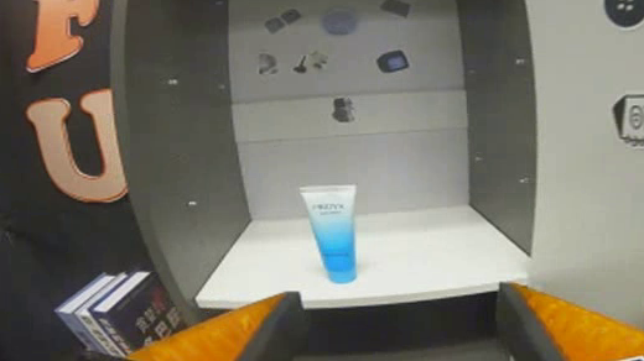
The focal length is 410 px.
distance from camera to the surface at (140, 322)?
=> Maybe 552 mm.
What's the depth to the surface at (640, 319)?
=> The surface at (640, 319) sits about 210 mm away.
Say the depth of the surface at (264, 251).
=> The depth is 566 mm.
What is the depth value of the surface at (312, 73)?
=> Looks like 652 mm.
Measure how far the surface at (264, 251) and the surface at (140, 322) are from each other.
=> Around 247 mm, point to point.
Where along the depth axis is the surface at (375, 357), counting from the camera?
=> That's 549 mm.
